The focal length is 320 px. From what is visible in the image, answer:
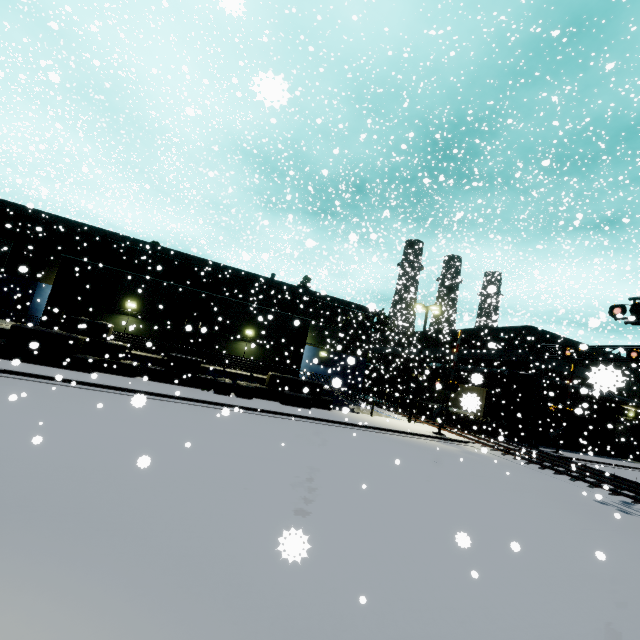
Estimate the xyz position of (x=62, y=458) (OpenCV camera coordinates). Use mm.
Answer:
(-5733, 3084, 7125)

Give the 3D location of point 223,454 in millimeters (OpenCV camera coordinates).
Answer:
(-2912, 4059, 9656)

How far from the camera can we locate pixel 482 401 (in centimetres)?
2820

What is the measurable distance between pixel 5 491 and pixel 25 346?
14913 mm

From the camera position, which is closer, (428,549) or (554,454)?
(428,549)

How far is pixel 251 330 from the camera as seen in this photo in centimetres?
2420

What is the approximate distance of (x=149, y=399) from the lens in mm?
15305

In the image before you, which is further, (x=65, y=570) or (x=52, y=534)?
(x=52, y=534)

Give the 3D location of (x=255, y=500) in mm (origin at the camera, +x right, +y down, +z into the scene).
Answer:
(-1427, 3993, 7078)

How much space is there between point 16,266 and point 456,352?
35306 mm

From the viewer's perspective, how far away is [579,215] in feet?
34.0

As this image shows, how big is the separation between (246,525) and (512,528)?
732 cm

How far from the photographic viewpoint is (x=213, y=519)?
593 cm

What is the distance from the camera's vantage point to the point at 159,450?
29.1 feet

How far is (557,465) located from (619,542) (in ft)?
39.7

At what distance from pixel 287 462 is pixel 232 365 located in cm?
1295

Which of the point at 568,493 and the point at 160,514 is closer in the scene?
the point at 160,514

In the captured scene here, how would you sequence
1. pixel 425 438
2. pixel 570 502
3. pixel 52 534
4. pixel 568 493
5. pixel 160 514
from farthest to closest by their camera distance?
1. pixel 425 438
2. pixel 568 493
3. pixel 570 502
4. pixel 160 514
5. pixel 52 534

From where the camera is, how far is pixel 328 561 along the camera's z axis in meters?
5.38

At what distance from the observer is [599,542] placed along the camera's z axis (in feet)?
29.4

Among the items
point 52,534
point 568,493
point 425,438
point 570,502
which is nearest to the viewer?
point 52,534

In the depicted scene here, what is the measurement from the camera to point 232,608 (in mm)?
3984

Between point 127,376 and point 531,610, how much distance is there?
20.1 m
